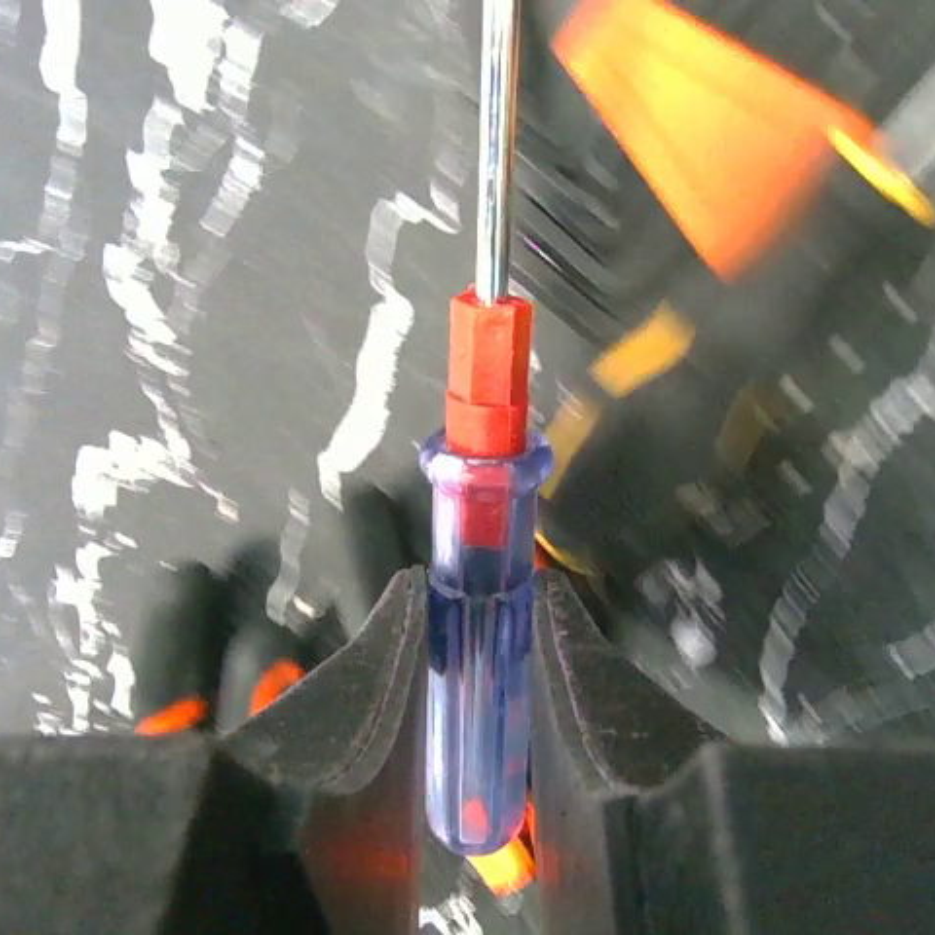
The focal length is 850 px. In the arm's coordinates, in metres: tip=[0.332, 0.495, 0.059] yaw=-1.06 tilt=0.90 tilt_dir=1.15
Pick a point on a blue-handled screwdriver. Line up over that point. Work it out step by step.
Blue-handled screwdriver: pixel (480, 528)
Where the gripper would land: (583, 541)
Offset right in the picture ≈ 0.011 m (measured in the arm's xy plane; from this camera angle, the point appears left of the landing spot)
Offset up in the picture ≈ 0.016 m
Picture right, in the arm's axes = (cos(yaw), sin(yaw)) = (cos(-1.06), sin(-1.06)) = (0.489, -0.872)
Picture up, in the arm's axes = (-sin(yaw), cos(yaw)) = (0.872, 0.489)
Move = offset right × picture right + offset up × picture up = 0.011 × (0.489, -0.872) + 0.016 × (0.872, 0.489) = (0.019, -0.002) m
Target = tip + move = (0.332, 0.495) + (0.019, -0.002) = (0.351, 0.493) m
Length of the move = √(0.019² + (-0.002)²) = 0.019 m
Lined up to begin with (within 0.02 m)? 0.019 < 0.02, so yes
